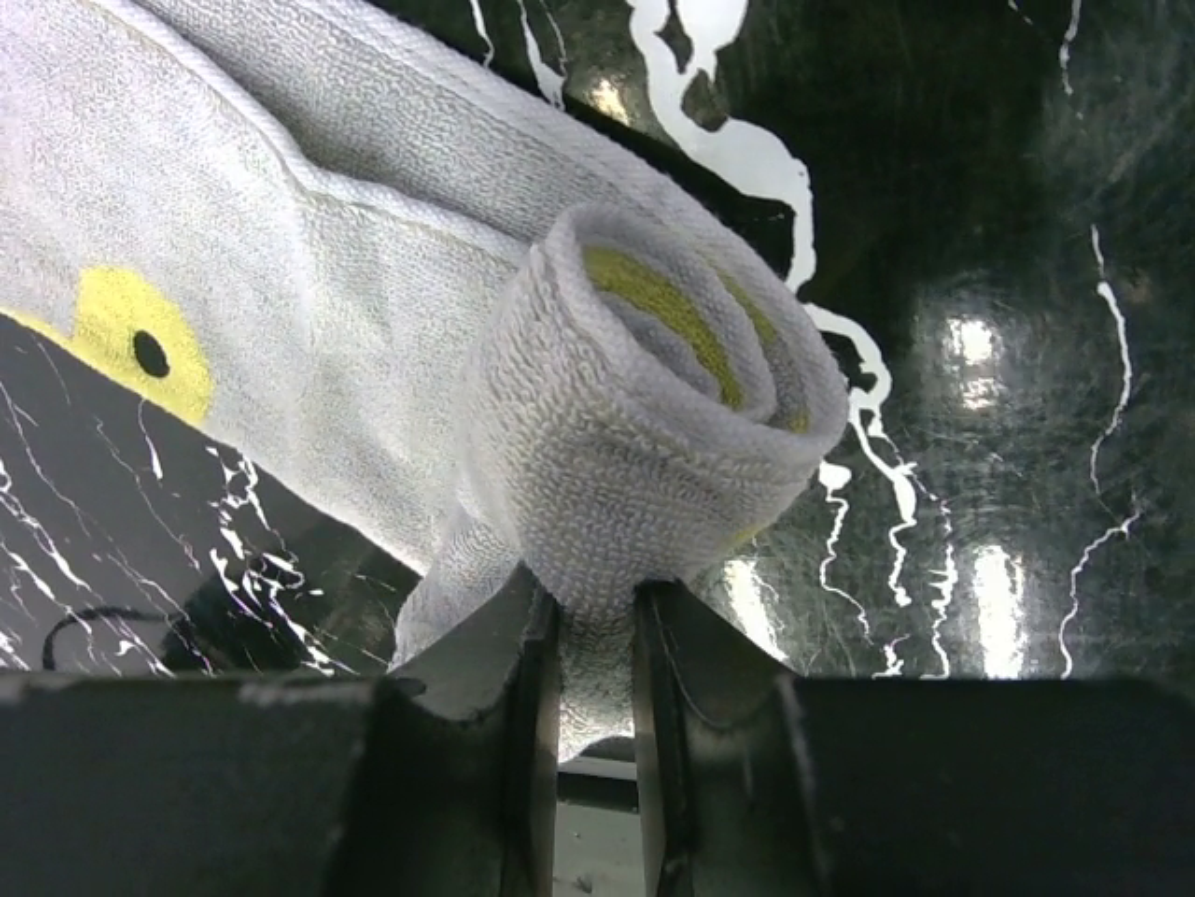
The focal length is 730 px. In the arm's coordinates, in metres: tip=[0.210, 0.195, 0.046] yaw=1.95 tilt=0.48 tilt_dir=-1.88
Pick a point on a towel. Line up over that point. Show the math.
Towel: at (284, 215)
Spot straight below the gripper: (655, 457)
Error right in the image ≈ -0.088 m
Error up in the image ≈ 0.054 m
Image right, in the arm's axes = (cos(yaw), sin(yaw)) = (cos(1.95), sin(1.95)) = (-0.370, 0.929)
Image up, in the arm's axes = (-sin(yaw), cos(yaw)) = (-0.929, -0.370)
Move = error right × image right + error up × image up = -0.088 × (-0.370, 0.929) + 0.054 × (-0.929, -0.370) = (-0.018, -0.102) m
New position = tip + move = (0.210, 0.195) + (-0.018, -0.102) = (0.192, 0.093) m
Length of the move = √((-0.018)² + (-0.102)²) = 0.104 m
Lined up before moving (within 0.02 m)? 0.104 ≥ 0.02, so no
